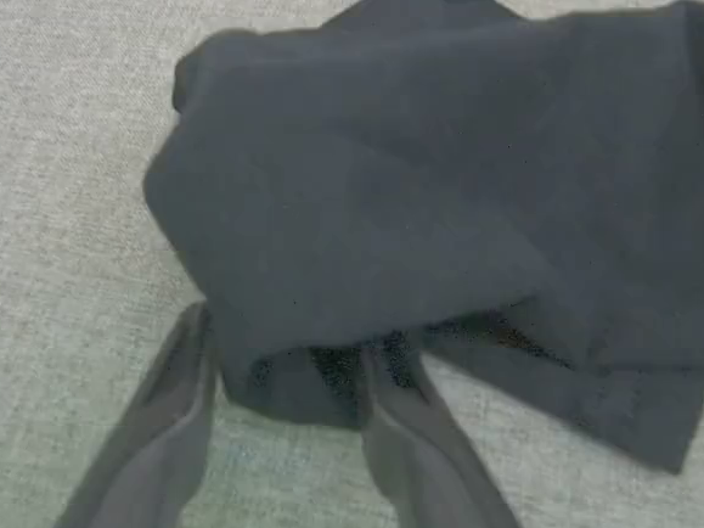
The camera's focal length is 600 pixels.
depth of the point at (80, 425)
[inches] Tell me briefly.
The point at (80, 425) appears at a camera distance of 4.5 inches.
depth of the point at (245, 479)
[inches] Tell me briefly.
The point at (245, 479) appears at a camera distance of 4.5 inches.
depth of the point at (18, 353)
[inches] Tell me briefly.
The point at (18, 353) appears at a camera distance of 4.8 inches.
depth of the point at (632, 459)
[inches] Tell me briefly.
The point at (632, 459) appears at a camera distance of 4.9 inches.
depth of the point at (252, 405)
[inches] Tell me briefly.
The point at (252, 405) appears at a camera distance of 4.6 inches.
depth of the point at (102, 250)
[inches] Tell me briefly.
The point at (102, 250) appears at a camera distance of 5.3 inches.
